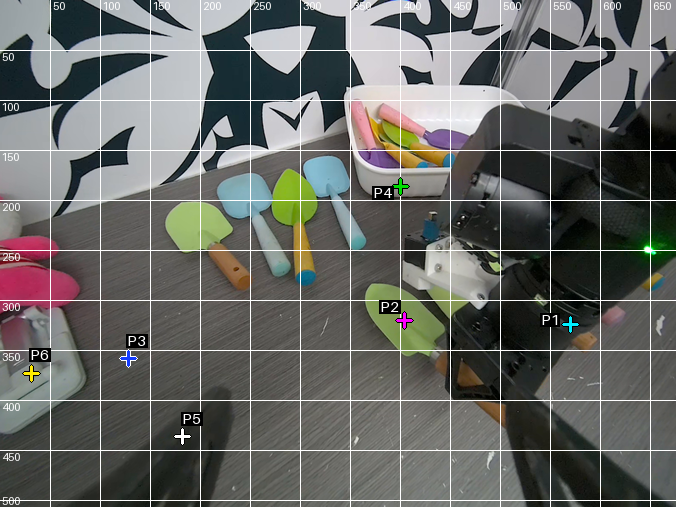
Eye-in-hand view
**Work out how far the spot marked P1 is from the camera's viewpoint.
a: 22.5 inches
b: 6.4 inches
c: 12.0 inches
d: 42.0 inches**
b

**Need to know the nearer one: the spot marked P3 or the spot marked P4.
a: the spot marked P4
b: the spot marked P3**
b

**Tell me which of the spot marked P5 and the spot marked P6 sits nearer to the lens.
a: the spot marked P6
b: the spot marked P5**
b

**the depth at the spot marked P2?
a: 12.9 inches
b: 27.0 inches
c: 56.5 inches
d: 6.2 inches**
a

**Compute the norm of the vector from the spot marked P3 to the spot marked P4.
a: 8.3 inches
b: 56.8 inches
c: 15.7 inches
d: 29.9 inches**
c

